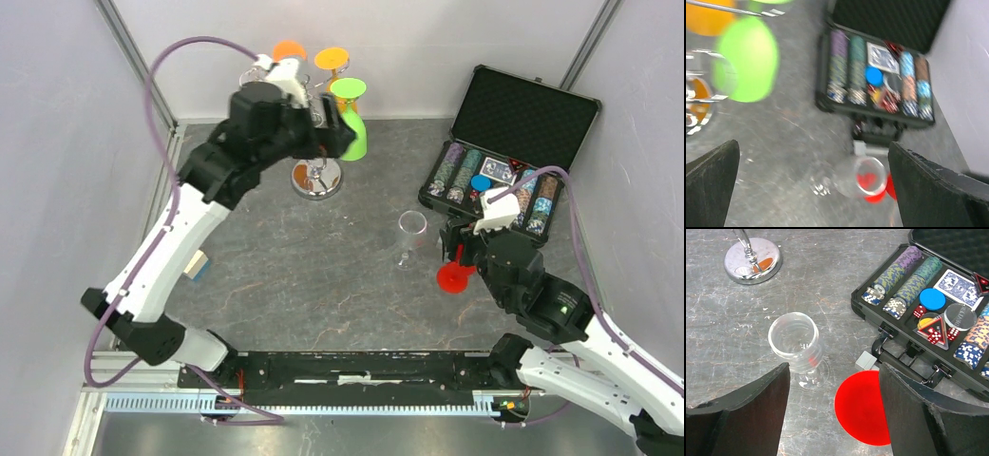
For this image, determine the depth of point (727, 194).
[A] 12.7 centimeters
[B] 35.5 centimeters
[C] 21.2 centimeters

A

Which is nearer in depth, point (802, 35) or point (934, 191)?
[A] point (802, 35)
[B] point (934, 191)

B

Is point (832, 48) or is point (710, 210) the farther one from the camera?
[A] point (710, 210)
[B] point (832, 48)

B

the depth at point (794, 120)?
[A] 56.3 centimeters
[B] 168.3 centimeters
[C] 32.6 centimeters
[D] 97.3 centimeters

A

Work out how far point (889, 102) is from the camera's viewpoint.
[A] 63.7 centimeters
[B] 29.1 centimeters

A

